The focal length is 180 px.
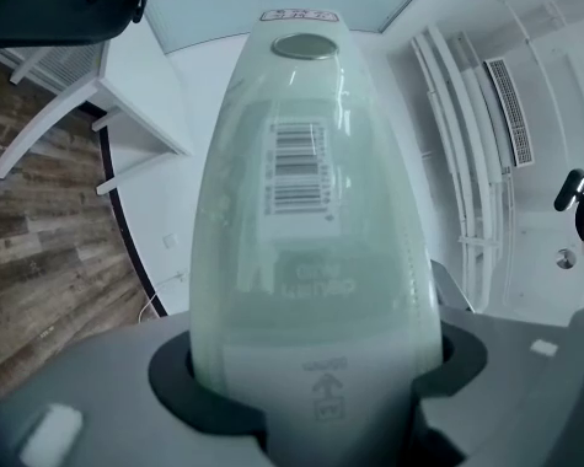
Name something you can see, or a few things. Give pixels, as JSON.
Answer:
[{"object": "board", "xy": [305, 256]}]

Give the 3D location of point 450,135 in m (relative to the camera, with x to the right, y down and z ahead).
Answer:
(1.366, -0.845, 1.113)

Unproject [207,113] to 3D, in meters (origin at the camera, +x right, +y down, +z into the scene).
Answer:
(-0.603, -0.782, 1.079)

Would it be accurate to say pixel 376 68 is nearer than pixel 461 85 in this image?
No

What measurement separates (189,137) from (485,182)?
227.2cm

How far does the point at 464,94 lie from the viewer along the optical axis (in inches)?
31.92

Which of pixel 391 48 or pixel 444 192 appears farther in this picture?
pixel 444 192

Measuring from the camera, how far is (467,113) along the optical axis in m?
0.870

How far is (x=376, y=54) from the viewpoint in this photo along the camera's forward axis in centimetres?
117.1

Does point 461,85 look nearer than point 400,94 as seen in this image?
Yes

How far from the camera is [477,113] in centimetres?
82.1

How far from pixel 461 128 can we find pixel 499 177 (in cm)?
53.7

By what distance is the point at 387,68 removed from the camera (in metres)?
1.224

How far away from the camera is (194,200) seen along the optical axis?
3.867ft

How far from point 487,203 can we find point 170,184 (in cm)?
245.9

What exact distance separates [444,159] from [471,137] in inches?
23.52

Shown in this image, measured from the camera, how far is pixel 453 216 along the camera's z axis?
1625 mm

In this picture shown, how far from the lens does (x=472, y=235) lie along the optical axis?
1278mm
